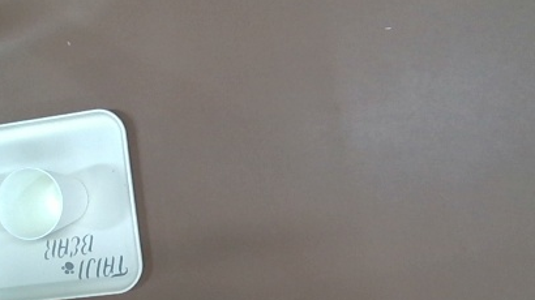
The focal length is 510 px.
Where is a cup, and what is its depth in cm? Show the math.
Position in the image: (38, 201)
Edges: (42, 170), (42, 236)
Apparent span = 236 - 170 = 66 px
True span: about 7.6 cm
Distance = focal length * true span / apparent span = 510 * 7.6 / 66 = 58.7 cm
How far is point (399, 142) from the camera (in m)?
0.572
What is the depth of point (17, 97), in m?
0.624
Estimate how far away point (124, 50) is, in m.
0.609
